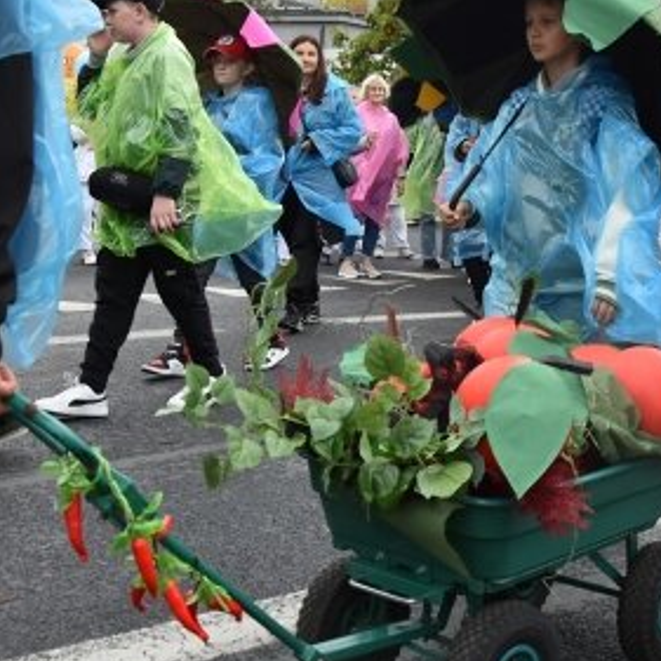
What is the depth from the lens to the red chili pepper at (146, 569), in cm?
242.4
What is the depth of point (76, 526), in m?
2.445
